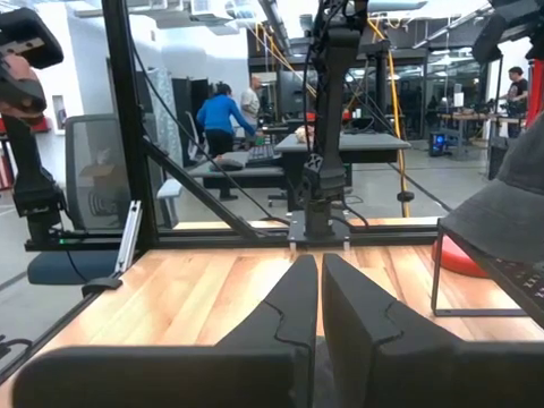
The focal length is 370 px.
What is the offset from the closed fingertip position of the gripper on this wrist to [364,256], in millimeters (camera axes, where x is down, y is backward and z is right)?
(81, -582, 161)

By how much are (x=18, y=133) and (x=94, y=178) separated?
3.226 ft

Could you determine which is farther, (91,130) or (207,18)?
(207,18)

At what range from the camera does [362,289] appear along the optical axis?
7.9 centimetres

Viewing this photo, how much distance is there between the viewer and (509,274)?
0.30m

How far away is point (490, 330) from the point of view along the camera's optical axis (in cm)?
45.1

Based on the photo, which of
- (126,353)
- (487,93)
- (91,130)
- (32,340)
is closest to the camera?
(126,353)

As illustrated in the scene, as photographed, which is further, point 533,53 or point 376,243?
point 376,243

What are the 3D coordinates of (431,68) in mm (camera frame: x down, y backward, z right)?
(-1745, -4643, 2056)

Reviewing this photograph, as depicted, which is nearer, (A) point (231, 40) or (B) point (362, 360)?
(B) point (362, 360)

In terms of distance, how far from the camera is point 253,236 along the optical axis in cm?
76.6

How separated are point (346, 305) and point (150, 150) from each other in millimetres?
723

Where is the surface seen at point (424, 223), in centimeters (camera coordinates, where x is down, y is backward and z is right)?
(4.4, -80.1, 33.9)

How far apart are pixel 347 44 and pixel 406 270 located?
0.40 m

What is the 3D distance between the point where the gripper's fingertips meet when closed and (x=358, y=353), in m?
0.04

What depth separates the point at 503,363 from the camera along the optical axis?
0.04 metres

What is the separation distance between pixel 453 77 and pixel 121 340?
17.044 feet

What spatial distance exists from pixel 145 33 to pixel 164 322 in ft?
16.33

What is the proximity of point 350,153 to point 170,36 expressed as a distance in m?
4.28

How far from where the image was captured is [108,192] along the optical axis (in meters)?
1.70

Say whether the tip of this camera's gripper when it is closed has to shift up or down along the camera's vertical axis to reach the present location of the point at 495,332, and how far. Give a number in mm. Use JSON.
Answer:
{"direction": "down", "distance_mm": 143}

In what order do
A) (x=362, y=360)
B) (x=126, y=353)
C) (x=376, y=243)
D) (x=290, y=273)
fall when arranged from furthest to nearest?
(x=376, y=243) > (x=290, y=273) > (x=362, y=360) > (x=126, y=353)

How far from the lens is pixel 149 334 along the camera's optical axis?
1.598 ft

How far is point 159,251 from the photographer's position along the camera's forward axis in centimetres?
77.8

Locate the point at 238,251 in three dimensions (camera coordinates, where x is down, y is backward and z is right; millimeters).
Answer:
(96, -750, -67)

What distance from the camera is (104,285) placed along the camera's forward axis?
0.62 metres

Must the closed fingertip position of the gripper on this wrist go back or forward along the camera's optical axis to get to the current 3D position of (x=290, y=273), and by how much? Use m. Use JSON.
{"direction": "back", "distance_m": 0.020}
